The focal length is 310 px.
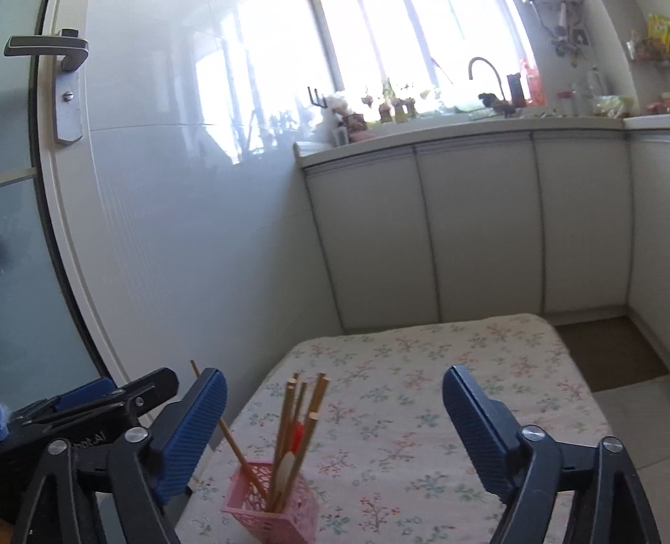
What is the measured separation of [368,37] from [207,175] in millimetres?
1345

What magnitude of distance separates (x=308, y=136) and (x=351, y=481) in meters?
1.121

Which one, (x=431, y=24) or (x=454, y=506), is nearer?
(x=454, y=506)

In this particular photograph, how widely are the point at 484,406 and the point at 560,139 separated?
1037mm

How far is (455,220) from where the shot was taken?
93.5 cm

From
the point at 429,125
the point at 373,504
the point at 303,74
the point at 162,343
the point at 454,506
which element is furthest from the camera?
the point at 429,125

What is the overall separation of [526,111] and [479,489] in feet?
4.954

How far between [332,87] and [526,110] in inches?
38.88

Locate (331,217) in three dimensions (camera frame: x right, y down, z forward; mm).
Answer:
(-17, -225, 1071)

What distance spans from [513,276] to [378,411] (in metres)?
0.738

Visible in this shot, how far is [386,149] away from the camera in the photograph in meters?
0.920

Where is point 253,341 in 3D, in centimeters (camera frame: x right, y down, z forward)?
(-20.1, 14.5, 73.4)

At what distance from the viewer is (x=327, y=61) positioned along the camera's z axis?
137.4cm

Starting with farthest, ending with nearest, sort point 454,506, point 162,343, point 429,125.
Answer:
point 429,125 → point 162,343 → point 454,506

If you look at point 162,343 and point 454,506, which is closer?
point 454,506

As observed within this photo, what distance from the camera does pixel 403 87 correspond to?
4.295ft

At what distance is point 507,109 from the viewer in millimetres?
1030

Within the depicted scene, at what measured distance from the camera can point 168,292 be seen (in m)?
0.513

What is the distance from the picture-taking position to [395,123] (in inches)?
53.91

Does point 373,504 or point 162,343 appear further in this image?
point 162,343

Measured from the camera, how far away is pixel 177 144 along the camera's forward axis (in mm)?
534

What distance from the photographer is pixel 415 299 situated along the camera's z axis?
1.086m

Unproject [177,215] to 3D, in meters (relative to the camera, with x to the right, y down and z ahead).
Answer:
(-0.308, -0.129, 0.542)
